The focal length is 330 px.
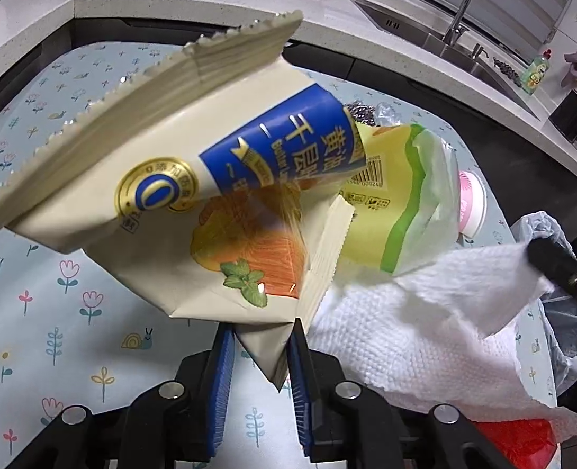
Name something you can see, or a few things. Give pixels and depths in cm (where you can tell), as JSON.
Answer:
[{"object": "red plastic bag", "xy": [517, 444]}, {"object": "towel", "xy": [417, 330]}, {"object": "cream pastry bag", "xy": [172, 196], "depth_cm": 6.2}, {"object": "counter", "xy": [33, 37], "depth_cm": 28.0}]

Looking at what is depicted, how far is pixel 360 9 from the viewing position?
0.646 meters

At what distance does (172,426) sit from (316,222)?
4.03 inches

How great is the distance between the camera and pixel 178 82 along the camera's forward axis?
0.190 feet

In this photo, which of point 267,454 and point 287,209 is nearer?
point 287,209

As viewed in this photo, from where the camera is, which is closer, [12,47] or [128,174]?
[128,174]

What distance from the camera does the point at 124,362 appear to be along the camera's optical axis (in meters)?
0.168

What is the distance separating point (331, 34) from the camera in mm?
461

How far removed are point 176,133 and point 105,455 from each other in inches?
3.06

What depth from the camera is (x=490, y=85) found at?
0.849 metres

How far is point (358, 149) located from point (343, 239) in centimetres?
7.1

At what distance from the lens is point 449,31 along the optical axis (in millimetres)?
818

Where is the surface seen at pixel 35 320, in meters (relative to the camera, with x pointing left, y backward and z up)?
(0.165, -0.161, -0.056)

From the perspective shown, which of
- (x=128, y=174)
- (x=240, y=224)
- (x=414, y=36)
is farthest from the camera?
(x=414, y=36)

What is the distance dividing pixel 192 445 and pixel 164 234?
2.34 inches

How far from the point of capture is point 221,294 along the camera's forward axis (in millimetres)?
105

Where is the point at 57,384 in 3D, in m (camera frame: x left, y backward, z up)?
(0.137, -0.145, -0.091)

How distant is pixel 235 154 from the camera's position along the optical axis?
0.209 feet
